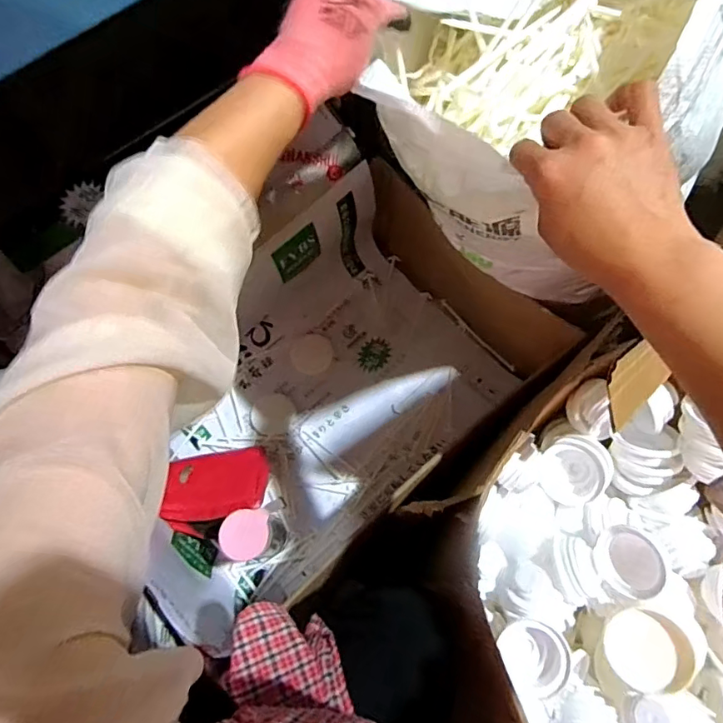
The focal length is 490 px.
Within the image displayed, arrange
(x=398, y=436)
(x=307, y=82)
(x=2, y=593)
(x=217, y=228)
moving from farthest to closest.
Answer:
(x=398, y=436), (x=307, y=82), (x=217, y=228), (x=2, y=593)

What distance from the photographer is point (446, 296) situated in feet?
3.231

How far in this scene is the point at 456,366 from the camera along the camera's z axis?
3.131ft

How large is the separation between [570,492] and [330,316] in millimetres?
550

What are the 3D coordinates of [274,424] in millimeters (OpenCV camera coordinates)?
(-160, 115, 904)

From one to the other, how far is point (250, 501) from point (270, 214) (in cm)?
45.3

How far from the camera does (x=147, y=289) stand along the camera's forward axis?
0.298m

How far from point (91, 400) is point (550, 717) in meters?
0.546

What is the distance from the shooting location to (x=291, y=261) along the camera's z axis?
81.3 cm

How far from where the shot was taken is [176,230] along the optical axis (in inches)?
11.99

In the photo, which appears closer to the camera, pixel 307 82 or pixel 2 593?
pixel 2 593

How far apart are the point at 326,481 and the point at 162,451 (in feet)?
2.029

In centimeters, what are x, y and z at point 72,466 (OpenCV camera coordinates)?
(-13.3, 4.9, 22.7)

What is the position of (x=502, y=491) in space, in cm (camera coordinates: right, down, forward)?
(16.9, 15.6, 58.8)

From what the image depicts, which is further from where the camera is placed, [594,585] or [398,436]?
[398,436]

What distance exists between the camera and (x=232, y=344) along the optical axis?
34.7 cm

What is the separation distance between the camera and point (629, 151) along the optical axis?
0.892 feet

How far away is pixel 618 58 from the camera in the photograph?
430mm

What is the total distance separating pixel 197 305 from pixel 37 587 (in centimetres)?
18.0

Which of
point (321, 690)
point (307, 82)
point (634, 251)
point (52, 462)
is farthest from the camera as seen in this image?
point (321, 690)

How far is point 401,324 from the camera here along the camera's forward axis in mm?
971

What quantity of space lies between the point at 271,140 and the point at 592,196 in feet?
0.734

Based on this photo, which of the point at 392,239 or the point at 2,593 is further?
the point at 392,239
